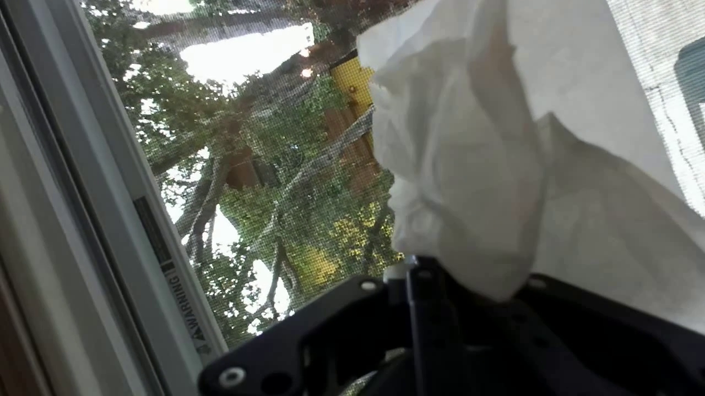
is the spot at pixel (11, 200) behind the spot at pixel (155, 253) depth-wise
No.
is the spot at pixel (639, 330) behind the spot at pixel (14, 328) depth-wise
No.
is the spot at pixel (516, 269) behind the spot at pixel (45, 157) depth-wise
No.
I want to know how far the spot at pixel (53, 125) is from the camera. I need it in inches.
8.9
